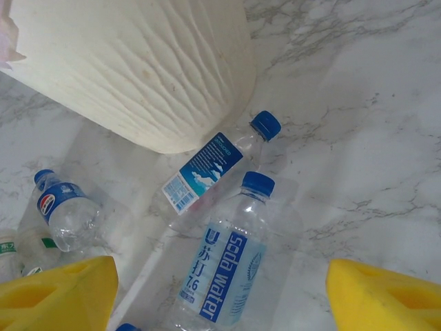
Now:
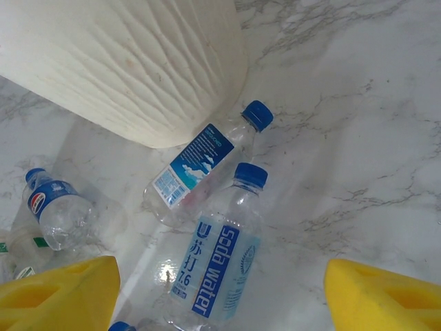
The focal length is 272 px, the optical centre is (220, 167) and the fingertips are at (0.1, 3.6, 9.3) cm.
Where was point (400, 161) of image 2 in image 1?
[403, 174]
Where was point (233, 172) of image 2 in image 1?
[241, 180]
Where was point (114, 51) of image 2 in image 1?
[132, 63]
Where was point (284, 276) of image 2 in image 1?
[288, 283]
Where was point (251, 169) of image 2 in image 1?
[259, 178]
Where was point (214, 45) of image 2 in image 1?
[226, 57]
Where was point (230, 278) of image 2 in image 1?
[237, 284]
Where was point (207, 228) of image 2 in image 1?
[216, 235]
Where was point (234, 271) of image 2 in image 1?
[241, 277]
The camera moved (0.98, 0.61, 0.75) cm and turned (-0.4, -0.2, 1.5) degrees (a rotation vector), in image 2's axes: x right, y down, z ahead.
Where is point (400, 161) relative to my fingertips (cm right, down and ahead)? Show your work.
In image 1: (403, 174)
Lens distortion: small
With the camera's turn undone = (403, 174) rotated by (0.4, 0.2, -1.5) degrees = (404, 167)
Shift in y = 167 - 161 = 6 px, too small to triangulate
Estimated depth ~ 25.9 cm
Right of the camera ~ 17.3 cm
Down from the camera ~ -0.6 cm
Offset = (right, down, depth) - fingertips = (17.3, -0.6, 25.9) - (0.1, 3.6, 9.3) = (17.2, -4.2, 16.6) cm
Is that point where the fingertips would close? no
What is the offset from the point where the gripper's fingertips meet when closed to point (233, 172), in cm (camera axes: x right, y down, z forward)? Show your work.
In image 1: (241, 180)
Lens distortion: small
With the camera's turn undone = (241, 180) rotated by (0.4, 0.2, -1.5) degrees = (242, 178)
Shift in x = 242 - 233 = 9 px, too small to triangulate
Estimated depth ~ 29.1 cm
Right of the camera = (x - centre x) * depth / focal length = (233 - 220) * 29.1 / 272 = 1.4 cm
Down from the camera = (y - centre y) * depth / focal length = (172 - 167) * 29.1 / 272 = 0.5 cm
Offset = (right, down, depth) - fingertips = (1.4, 0.5, 29.1) - (0.1, 3.6, 9.3) = (1.3, -3.1, 19.8) cm
Is that point where the fingertips would close? no
